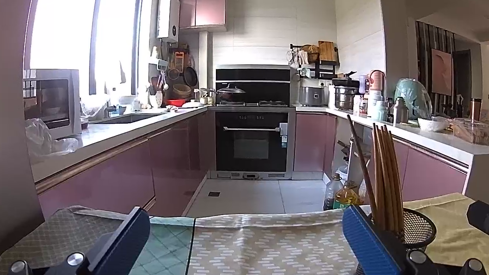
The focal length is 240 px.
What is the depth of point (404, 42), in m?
1.574
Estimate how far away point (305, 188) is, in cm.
232.8
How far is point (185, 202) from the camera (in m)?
1.761
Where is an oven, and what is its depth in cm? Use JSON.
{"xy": [254, 137], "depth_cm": 248.4}
